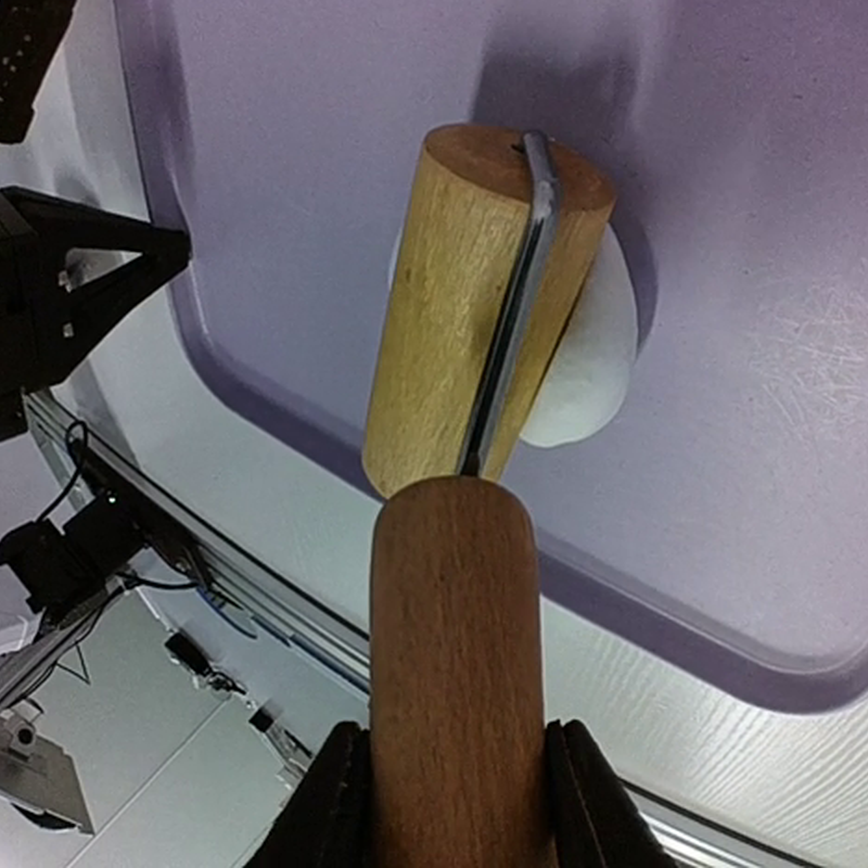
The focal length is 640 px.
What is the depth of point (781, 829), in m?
0.262
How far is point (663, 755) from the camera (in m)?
0.269
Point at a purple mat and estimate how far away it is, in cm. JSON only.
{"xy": [857, 256], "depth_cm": 9.8}
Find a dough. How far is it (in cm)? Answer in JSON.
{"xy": [588, 358], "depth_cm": 13.1}
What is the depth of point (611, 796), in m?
0.064
